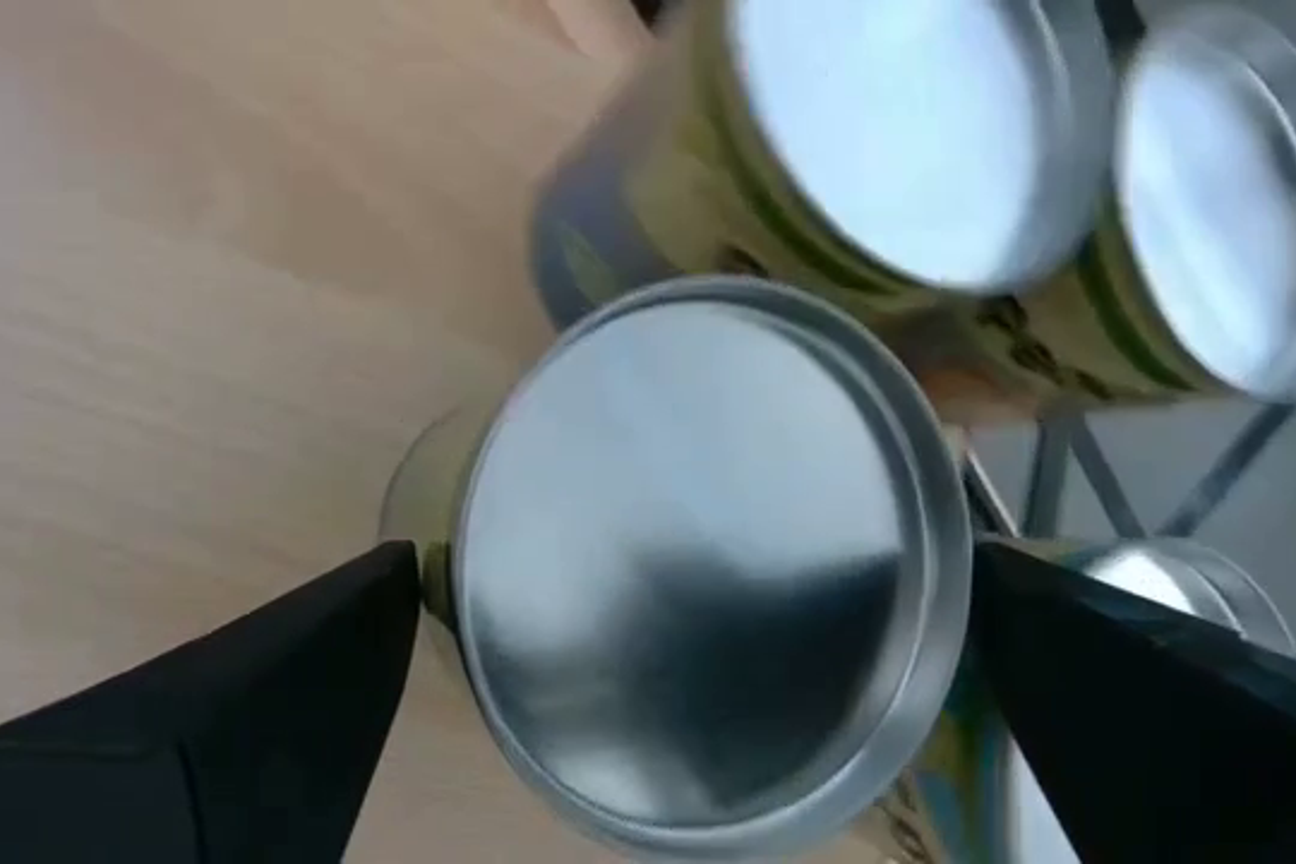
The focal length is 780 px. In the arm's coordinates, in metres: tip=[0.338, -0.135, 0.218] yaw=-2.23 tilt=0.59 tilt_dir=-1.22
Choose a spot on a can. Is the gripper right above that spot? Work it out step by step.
Can: at (692, 565)
Where the gripper would land: (703, 568)
Gap right in the image ≈ -0.004 m
Gap up in the image ≈ 0.001 m
Image right, in the arm's axes = (cos(yaw), sin(yaw)) = (cos(-2.23), sin(-2.23)) = (-0.612, -0.790)
Image up, in the arm's axes = (-sin(yaw), cos(yaw)) = (0.790, -0.612)
Move = gap right * image right + gap up * image up = -0.004 * (-0.612, -0.790) + 0.001 * (0.790, -0.612) = (0.003, 0.003) m
Target = tip + move = (0.338, -0.135) + (0.003, 0.003) = (0.341, -0.132) m
Distance to move = sqrt(0.003^2 + 0.003^2) = 0.004 m
Lined up (within 0.02 m)? 0.004 < 0.02, so yes
